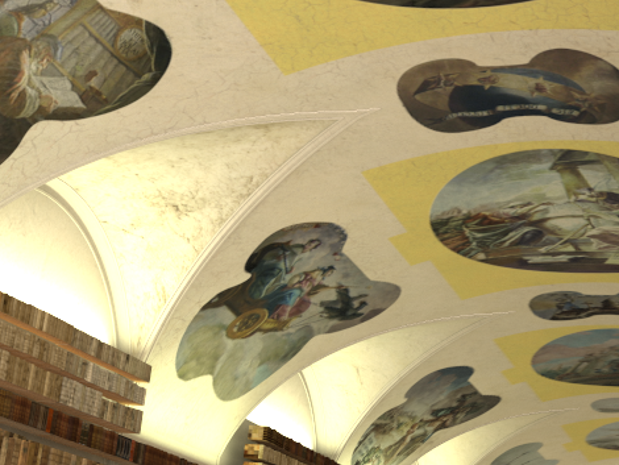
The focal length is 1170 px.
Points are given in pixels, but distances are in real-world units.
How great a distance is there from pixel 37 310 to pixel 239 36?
151 inches

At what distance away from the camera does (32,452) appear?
12641 millimetres

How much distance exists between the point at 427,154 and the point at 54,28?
5.21 metres

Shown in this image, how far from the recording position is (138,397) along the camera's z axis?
1488 centimetres

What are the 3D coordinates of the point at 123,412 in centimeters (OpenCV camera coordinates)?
(-235, 226, 1451)

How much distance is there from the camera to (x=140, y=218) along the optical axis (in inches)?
583

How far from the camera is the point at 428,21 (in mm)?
11460

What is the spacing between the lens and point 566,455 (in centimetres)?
3142

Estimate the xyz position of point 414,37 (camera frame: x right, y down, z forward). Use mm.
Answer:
(1024, -1896, 11734)

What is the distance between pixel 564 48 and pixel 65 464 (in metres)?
7.09

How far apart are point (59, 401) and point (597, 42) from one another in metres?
6.97

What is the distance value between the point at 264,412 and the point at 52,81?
10.3m

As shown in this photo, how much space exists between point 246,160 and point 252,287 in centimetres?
280

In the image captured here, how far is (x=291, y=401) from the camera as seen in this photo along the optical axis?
21413 mm

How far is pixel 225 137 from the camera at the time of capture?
13.4m

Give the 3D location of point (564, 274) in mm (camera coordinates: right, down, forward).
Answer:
(3946, 661, 18190)

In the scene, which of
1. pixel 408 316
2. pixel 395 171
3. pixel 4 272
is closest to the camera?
pixel 4 272

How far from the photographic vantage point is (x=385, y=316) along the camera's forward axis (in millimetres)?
18911

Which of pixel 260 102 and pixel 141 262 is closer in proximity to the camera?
pixel 260 102

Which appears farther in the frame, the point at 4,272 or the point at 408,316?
the point at 408,316

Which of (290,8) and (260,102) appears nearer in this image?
(290,8)

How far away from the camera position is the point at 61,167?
12183mm

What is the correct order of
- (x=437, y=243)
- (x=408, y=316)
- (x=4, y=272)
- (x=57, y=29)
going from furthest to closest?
(x=408, y=316)
(x=437, y=243)
(x=4, y=272)
(x=57, y=29)
